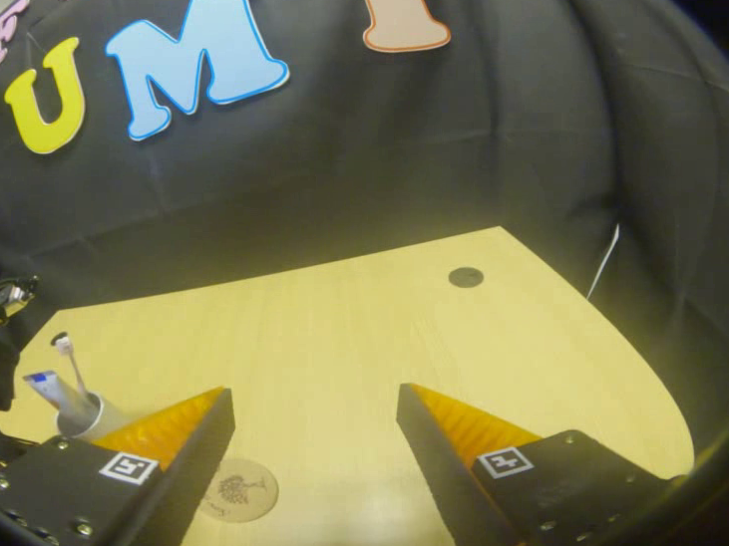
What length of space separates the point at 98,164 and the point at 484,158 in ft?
2.596

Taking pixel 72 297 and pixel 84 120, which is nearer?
pixel 84 120

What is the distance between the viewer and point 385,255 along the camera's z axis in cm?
59.5

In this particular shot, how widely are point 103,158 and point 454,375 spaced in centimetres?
76.3

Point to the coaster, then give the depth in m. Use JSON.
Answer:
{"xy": [238, 490], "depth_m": 0.210}

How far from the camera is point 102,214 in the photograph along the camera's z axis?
0.524 meters

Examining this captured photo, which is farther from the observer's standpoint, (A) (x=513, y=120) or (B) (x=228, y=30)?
(A) (x=513, y=120)

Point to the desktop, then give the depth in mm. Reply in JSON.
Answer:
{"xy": [354, 338], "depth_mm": 402}

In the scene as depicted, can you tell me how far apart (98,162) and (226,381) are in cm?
58.5

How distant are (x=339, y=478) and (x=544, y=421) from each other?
0.198 metres

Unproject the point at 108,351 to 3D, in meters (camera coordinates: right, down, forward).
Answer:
(-0.430, 0.163, 0.407)

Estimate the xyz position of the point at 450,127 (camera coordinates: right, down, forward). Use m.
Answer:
(0.163, -0.289, 0.505)

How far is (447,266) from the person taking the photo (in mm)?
523

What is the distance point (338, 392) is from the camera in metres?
0.326

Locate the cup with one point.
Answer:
(89,415)

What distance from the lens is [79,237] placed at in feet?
1.759

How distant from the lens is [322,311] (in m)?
0.463

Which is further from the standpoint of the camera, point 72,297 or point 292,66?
point 72,297

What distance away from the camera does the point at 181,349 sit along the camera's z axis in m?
0.408

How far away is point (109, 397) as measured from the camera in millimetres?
311
